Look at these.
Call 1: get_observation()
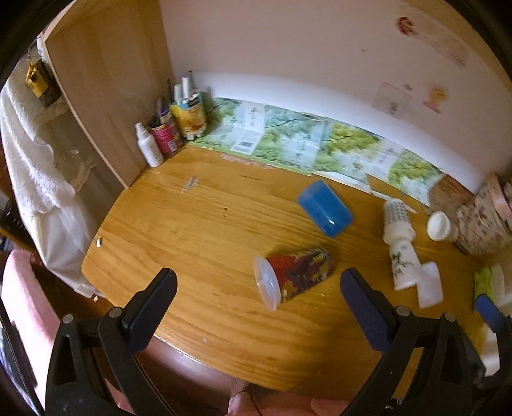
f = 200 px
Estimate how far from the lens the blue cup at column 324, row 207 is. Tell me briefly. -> It's roughly 34.6 centimeters from the lens.
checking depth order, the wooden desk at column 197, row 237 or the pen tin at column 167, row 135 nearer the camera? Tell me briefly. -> The wooden desk is closer to the camera.
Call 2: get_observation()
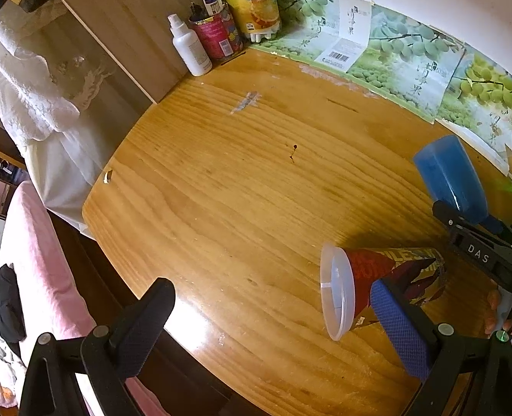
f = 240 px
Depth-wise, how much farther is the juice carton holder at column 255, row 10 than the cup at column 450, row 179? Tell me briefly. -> Roughly 11.1 centimeters farther from the camera.
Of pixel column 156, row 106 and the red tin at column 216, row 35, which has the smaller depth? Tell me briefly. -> The red tin at column 216, row 35 sits closer.
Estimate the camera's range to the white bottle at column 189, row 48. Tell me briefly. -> Looks like 31.5 centimeters.
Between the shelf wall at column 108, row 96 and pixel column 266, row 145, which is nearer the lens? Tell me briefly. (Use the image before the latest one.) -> The shelf wall at column 108, row 96 sits closer.
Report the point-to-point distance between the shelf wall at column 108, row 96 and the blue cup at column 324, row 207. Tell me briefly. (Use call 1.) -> It's about 49.9 centimeters.
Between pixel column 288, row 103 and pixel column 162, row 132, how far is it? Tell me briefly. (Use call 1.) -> About 31.4 centimeters.
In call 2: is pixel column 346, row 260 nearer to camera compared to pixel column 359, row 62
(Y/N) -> Y.
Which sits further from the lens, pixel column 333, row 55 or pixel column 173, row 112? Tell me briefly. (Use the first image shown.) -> Pixel column 173, row 112.
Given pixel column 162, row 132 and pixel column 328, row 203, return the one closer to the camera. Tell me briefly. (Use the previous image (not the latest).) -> It's pixel column 328, row 203.
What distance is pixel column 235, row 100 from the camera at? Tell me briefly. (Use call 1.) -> Its depth is about 44.9 centimeters.
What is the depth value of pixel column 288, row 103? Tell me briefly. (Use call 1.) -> Its depth is about 40.9 centimeters.
